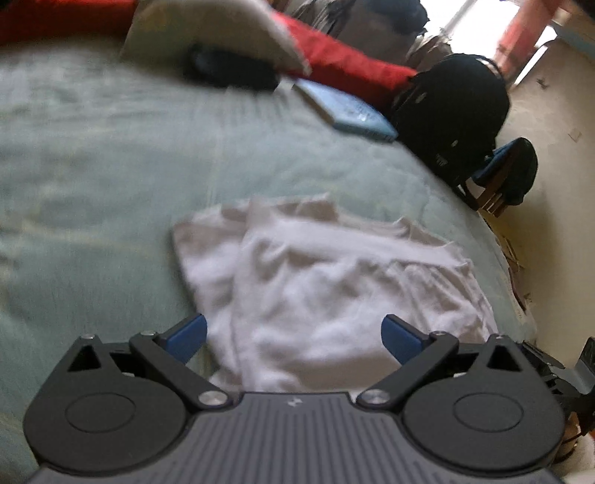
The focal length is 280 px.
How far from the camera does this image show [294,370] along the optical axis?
0.180 m

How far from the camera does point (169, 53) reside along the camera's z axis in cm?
41.6

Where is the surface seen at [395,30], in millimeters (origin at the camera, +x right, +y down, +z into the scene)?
(709, -1547, 1398)

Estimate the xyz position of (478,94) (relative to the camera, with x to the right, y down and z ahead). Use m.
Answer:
(0.559, -0.476, 0.609)

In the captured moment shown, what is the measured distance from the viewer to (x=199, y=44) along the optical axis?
42.7 cm

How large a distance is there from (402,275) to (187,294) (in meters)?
0.229

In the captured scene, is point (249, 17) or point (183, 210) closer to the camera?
point (183, 210)

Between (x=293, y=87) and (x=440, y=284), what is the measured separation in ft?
1.859

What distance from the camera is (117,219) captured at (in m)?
0.194

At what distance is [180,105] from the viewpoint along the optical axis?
1.141 ft

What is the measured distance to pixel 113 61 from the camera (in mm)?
353

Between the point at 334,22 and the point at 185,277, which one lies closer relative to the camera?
the point at 185,277

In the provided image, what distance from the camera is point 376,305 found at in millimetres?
256

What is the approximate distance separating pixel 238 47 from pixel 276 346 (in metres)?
0.602

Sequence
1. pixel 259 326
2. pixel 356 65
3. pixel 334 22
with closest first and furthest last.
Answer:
1. pixel 259 326
2. pixel 356 65
3. pixel 334 22

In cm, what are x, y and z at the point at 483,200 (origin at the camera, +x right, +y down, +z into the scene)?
(103.8, -27.9, 125.8)

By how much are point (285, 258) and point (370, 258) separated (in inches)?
4.05

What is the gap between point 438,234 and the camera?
1.523ft

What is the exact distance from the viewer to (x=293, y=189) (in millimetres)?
334

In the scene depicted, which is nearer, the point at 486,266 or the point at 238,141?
the point at 238,141

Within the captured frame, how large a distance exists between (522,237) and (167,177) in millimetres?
1932

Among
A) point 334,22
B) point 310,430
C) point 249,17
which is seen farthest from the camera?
point 334,22

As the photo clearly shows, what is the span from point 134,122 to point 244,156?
15.3cm
